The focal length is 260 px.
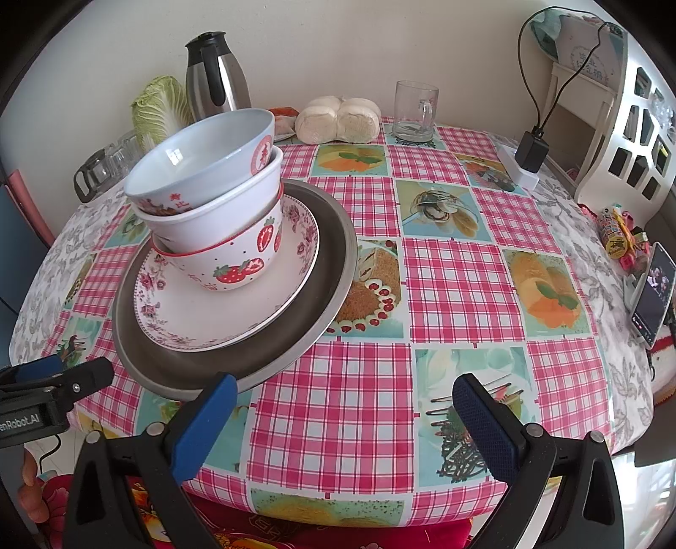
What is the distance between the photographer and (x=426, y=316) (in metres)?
0.23

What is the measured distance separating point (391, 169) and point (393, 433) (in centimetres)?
34.5

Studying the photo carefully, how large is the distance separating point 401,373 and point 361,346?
3.9 cm

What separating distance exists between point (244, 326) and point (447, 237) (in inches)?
9.22

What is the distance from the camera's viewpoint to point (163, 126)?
35.9 cm

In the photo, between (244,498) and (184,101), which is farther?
(184,101)

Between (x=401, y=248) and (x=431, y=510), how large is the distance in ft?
0.82

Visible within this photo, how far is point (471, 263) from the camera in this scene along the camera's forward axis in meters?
0.26

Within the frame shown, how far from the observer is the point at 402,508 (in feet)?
0.45

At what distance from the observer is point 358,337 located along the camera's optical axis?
0.22 meters

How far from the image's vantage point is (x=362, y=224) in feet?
0.95

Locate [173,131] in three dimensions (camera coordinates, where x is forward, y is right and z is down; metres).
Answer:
(0.386, -0.367, -0.361)

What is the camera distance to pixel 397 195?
320mm

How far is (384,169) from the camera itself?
0.35 metres

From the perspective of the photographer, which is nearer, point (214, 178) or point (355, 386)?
point (214, 178)

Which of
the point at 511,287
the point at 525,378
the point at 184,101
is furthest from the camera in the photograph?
the point at 184,101

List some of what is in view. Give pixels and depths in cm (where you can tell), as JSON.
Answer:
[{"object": "glass mug", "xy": [416, 112]}, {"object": "pale bowl", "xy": [203, 156], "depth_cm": 16.4}, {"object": "phone", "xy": [652, 295]}, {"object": "white shelf", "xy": [621, 126]}, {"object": "floral plate", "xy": [211, 317], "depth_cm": 18.9}, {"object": "wide metal plate", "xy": [333, 253], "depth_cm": 19.1}]

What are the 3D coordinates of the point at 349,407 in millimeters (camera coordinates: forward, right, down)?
(185, 5, 83)
